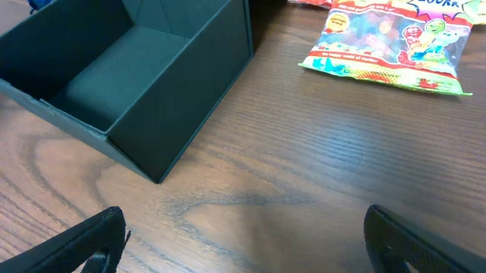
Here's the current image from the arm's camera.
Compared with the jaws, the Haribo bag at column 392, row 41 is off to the right.
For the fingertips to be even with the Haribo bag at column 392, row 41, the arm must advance 19.1 cm.
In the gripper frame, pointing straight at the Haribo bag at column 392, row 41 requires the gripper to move up.
